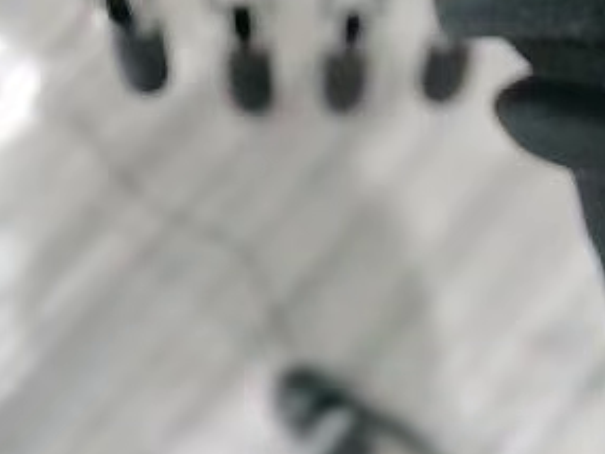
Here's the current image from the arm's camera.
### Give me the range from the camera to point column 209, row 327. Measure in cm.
It's 56.0 cm away.

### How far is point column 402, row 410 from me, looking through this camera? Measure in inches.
I'd estimate 22.4 in.

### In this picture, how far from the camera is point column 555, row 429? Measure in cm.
Estimated at 58.2 cm.

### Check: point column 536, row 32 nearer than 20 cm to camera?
Yes

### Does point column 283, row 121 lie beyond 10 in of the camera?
Yes

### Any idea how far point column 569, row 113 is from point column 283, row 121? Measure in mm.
The distance is about 505 mm.

